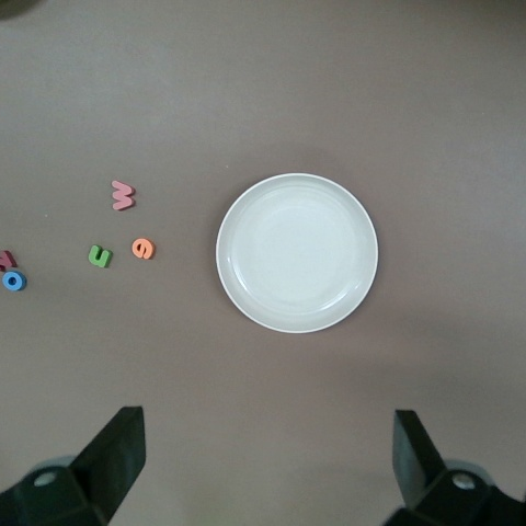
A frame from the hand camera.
Where is the empty beige plate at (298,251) relative to my fingertips, in my own frame (mm)? Reply in plain English.
12 millimeters to the right, 33 millimeters up and 382 millimeters forward, relative to the hand.

